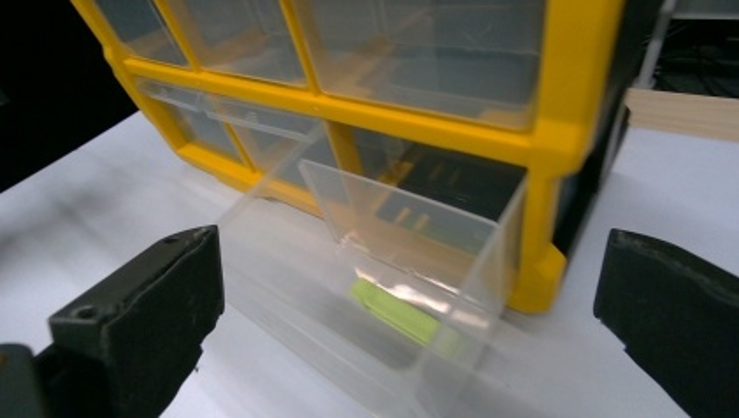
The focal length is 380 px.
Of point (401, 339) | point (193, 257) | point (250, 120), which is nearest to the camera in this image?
point (193, 257)

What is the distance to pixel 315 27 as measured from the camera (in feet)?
0.574

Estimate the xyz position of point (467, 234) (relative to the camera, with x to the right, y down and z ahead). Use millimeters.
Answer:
(43, 11, 166)

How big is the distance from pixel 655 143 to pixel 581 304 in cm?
15.7

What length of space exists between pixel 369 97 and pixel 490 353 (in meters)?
0.153

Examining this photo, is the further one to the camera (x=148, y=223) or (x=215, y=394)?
(x=148, y=223)

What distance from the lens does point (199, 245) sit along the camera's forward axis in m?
0.080

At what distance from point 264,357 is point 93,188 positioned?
0.346m

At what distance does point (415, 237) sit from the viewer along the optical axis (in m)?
0.201

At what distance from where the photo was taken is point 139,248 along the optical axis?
34.6cm

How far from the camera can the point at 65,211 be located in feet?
1.382

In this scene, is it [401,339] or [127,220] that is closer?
[401,339]

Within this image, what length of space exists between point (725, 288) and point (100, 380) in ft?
0.328

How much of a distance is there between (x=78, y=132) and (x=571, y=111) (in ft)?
2.437

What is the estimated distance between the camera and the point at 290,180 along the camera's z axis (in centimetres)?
20.9

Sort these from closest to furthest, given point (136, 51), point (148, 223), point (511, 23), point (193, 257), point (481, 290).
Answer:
point (193, 257) → point (511, 23) → point (481, 290) → point (136, 51) → point (148, 223)

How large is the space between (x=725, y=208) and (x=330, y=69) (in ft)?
0.843

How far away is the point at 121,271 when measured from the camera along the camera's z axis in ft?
0.225

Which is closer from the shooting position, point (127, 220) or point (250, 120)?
point (250, 120)

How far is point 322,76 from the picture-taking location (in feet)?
0.639

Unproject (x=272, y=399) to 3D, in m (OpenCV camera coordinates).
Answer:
(-0.056, 0.111, 0.221)

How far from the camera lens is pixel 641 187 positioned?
0.865 ft

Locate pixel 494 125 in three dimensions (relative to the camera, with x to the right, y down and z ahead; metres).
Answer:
(0.050, -0.033, 0.153)
